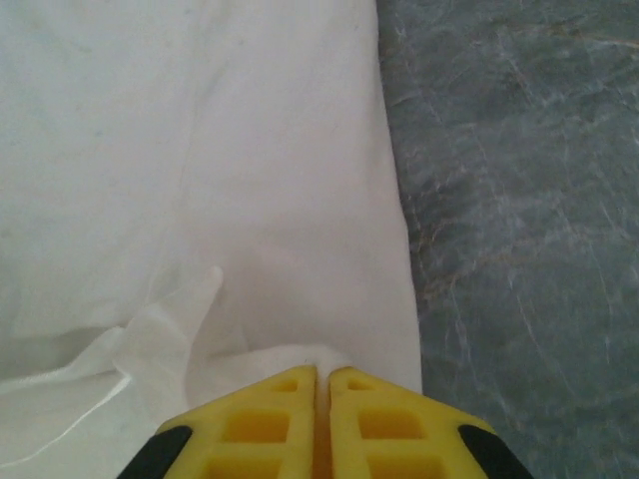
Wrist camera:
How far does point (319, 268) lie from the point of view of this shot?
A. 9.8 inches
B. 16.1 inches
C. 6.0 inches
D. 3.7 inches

C.

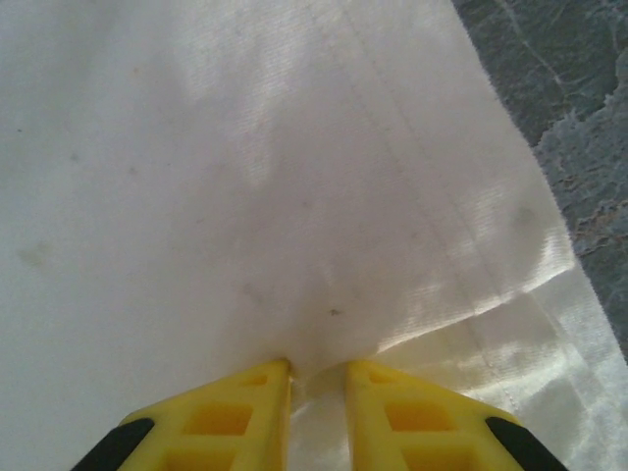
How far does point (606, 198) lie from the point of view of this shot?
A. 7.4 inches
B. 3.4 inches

B.

